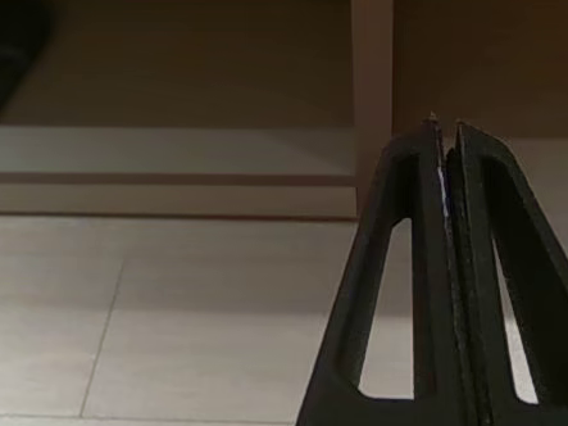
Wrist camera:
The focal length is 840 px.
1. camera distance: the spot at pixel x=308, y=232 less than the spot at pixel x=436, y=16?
yes
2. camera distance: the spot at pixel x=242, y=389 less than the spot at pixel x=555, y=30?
yes
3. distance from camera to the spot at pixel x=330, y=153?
Its depth is about 93.3 centimetres.
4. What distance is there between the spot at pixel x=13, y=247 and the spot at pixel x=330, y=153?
The distance is about 37.9 centimetres.
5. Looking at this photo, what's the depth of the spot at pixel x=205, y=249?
The camera is 96.2 centimetres from the spot at pixel x=205, y=249.
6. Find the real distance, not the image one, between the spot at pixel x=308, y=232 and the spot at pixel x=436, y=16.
I'd say 43.1 centimetres.
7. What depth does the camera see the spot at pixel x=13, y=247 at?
Looks like 99.1 centimetres.
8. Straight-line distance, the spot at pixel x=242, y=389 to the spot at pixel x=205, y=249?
Around 18.4 centimetres, point to point.
